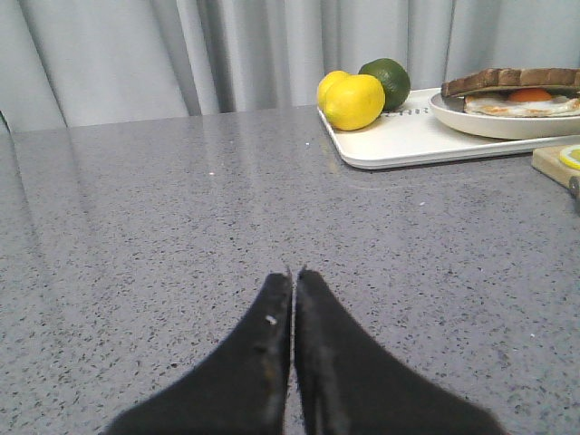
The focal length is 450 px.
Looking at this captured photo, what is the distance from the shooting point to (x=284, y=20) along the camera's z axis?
2.196 ft

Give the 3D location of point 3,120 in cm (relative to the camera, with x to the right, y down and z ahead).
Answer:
(-44.3, -12.1, 69.5)

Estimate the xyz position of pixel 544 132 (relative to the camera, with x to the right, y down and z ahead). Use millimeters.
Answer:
(236, -62, 420)

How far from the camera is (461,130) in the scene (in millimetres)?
469

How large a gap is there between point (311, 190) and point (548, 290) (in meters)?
0.20

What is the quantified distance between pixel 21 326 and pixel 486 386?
244 millimetres

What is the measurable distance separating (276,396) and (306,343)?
0.03 m

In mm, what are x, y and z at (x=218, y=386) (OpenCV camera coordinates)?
(-10, 26, 63)

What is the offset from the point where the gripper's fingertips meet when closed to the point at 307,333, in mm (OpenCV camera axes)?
(4, -7, -28)

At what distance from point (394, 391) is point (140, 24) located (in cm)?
67.7

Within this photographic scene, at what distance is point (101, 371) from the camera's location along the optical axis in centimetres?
21.8

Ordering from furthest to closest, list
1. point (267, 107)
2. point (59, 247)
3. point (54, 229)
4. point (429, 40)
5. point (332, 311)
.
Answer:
point (267, 107) > point (429, 40) > point (54, 229) > point (59, 247) > point (332, 311)

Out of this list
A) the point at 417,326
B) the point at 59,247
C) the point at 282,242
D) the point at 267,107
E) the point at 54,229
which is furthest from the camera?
the point at 267,107

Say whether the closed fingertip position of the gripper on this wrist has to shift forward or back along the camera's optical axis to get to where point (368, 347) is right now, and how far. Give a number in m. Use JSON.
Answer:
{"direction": "back", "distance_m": 0.039}

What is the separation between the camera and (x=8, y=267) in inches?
12.58

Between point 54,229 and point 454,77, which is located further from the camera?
point 454,77

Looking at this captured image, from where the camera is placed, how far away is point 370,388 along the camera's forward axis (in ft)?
0.20

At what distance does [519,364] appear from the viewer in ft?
0.65

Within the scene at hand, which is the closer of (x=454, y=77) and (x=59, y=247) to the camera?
(x=59, y=247)

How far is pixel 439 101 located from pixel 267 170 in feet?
0.79

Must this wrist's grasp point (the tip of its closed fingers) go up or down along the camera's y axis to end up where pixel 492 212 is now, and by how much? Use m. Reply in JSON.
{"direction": "up", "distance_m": 0.023}

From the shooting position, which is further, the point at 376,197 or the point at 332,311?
the point at 376,197

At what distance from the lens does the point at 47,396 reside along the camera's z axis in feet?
0.68

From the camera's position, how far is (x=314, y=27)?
0.66m

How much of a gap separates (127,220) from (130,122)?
1.197ft

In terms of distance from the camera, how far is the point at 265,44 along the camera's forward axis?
69.6 centimetres

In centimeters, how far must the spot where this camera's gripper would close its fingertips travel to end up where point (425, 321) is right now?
13.3
